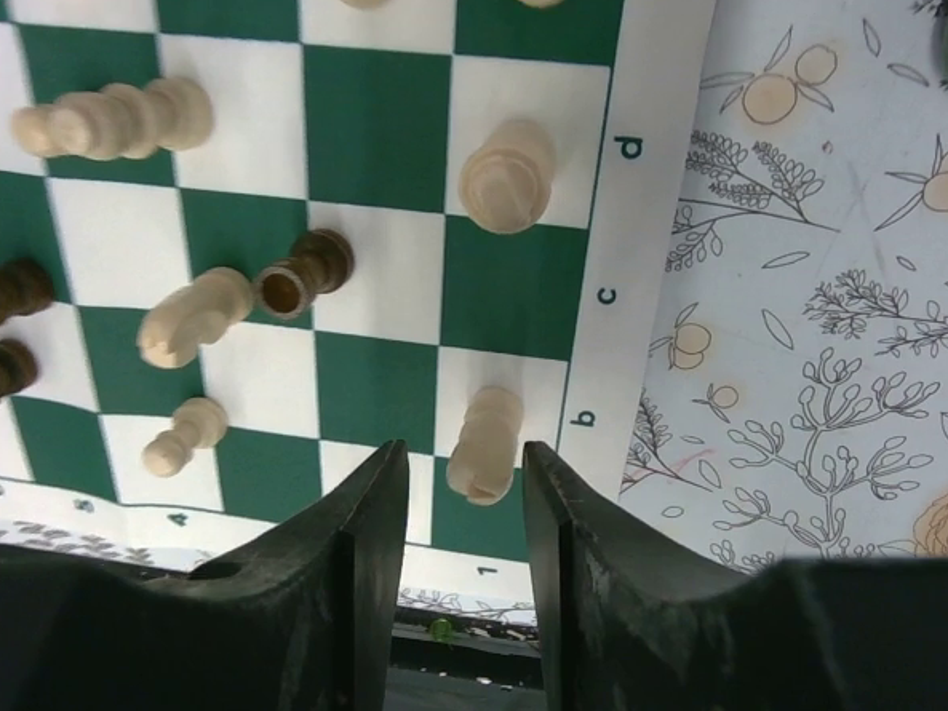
In the direction the gripper is pointing, how far off is the green-and-white checked chessboard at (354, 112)? Round it. Tell me briefly.
Something like 0.07 m.
Is the green-and-white checked chessboard positioned to the left or right of the gripper in this frame? Tell me briefly.
From what I can see, left.
